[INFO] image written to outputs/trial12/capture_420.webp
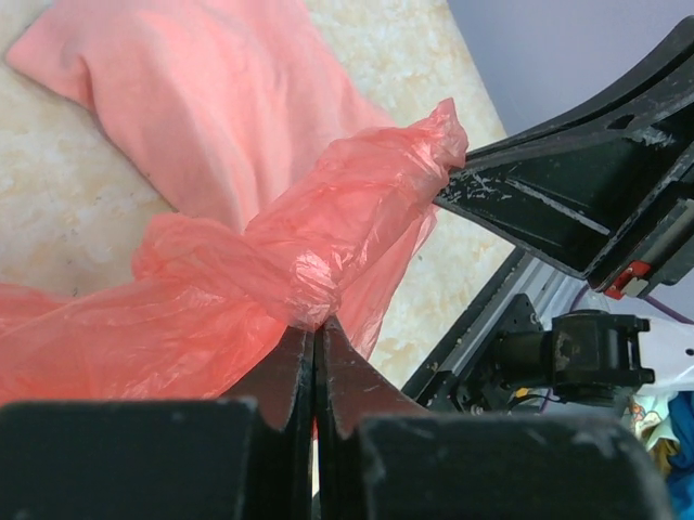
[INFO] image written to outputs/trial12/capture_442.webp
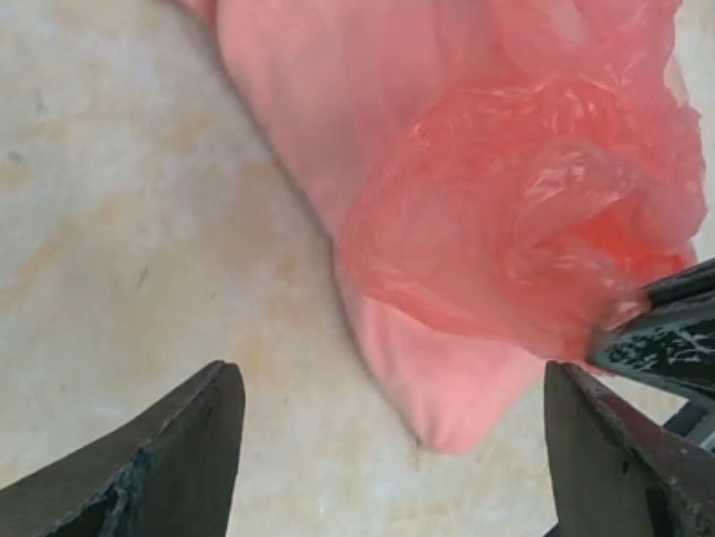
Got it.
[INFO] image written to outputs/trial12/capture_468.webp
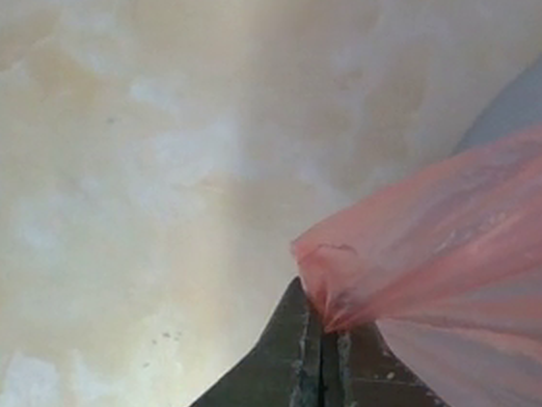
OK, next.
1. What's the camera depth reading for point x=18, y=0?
About 186 millimeters
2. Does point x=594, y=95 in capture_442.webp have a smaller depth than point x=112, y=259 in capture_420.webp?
Yes
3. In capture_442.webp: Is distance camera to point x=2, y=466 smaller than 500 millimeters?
Yes
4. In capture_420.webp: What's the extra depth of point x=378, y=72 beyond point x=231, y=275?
About 351 millimeters
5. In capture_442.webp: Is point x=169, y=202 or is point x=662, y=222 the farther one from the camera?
Point x=169, y=202
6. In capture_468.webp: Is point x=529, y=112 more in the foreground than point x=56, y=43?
No
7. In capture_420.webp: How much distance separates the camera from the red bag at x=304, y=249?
About 156 millimeters
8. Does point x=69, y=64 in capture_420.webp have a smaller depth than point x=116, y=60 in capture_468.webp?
No
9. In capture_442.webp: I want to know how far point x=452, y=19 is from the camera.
About 447 millimeters
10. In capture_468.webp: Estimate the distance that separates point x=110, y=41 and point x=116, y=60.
About 5 millimeters
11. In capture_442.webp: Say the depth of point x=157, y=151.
About 355 millimeters
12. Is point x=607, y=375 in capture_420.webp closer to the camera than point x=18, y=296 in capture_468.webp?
No
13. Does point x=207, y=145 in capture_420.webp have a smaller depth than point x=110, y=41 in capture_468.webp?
No
